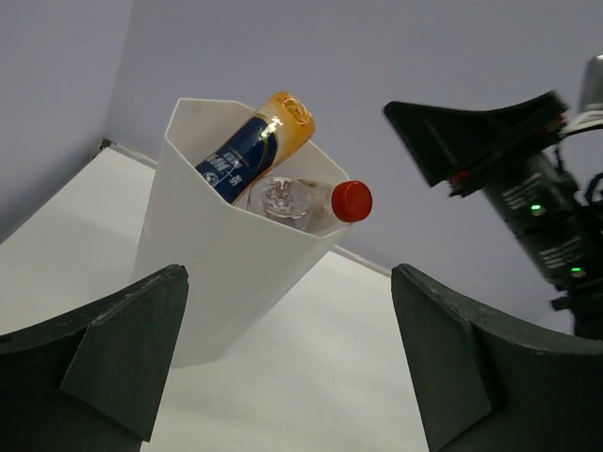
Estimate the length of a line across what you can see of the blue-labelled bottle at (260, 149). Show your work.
True size ≈ 5.3 cm
Edge pixels: (241, 127), (274, 165)
Size in pixels = sqrt((274 - 241)^2 + (165 - 127)^2) = 50 px
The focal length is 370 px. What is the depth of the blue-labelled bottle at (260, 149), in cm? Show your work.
Distance from the camera = focal length * true size / size in pixels = 370 * 5.3 / 50 = 39.2 cm
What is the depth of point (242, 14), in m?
0.611
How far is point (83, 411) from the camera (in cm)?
8.1
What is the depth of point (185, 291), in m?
0.151
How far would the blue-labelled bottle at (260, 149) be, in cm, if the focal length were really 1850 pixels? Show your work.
Distance from the camera = focal length * true size / size in pixels = 1850 * 5.3 / 50 = 196.1 cm
